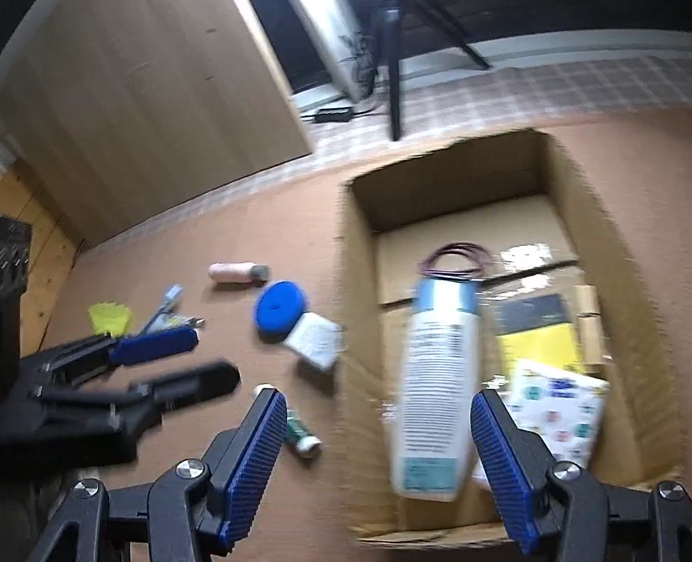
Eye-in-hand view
Operator: Which is more close to camera, the spot at [531, 216] or the spot at [564, 96]?
A: the spot at [564, 96]
B: the spot at [531, 216]
Robot: B
Operator: From the camera, how far is the spot at [535, 208]?
A: 273 mm
B: 147 mm
C: 507 mm
Robot: A
Operator: The spot at [473, 94] or the spot at [452, 259], farther from camera?
A: the spot at [473, 94]
B: the spot at [452, 259]
Robot: A
Operator: Estimate the camera's range to the spot at [259, 12].
A: 283 mm
B: 440 mm
Robot: B
Operator: I need to know if the spot at [684, 413] is closer than 300 mm to the camera.
A: No
B: Yes
Robot: B
Operator: Measure how far the spot at [259, 12] and the spot at [452, 259] are from each other.
A: 870 mm
B: 245 mm
C: 461 mm
D: 1641 mm
Robot: C
